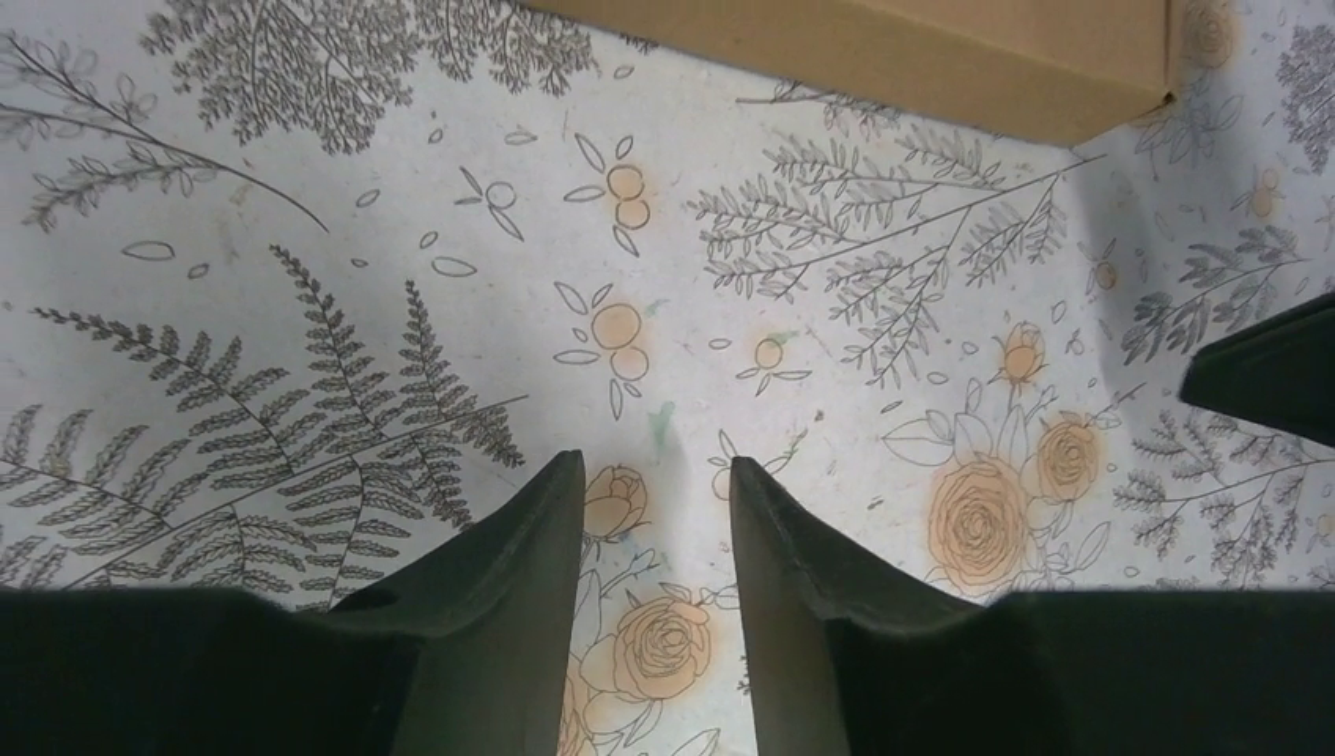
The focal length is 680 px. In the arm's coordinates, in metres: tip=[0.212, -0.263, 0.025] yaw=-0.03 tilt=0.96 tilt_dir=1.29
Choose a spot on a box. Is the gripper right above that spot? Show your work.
Box: at (1031, 70)
Where the gripper would land: (630, 463)
Gap right in the image ≈ 0.102 m
Gap up in the image ≈ 0.105 m
Image right, in the arm's axes = (cos(yaw), sin(yaw)) = (cos(-0.03), sin(-0.03)) = (1.000, -0.030)
Image up, in the arm's axes = (-sin(yaw), cos(yaw)) = (0.030, 1.000)
Move = gap right × image right + gap up × image up = 0.102 × (1.000, -0.030) + 0.105 × (0.030, 1.000) = (0.105, 0.102) m
Target = tip + move = (0.212, -0.263) + (0.105, 0.102) = (0.317, -0.161) m
Length of the move = √(0.105² + 0.102²) = 0.146 m
Lined up (within 0.02 m)? 0.146 ≥ 0.02, so no
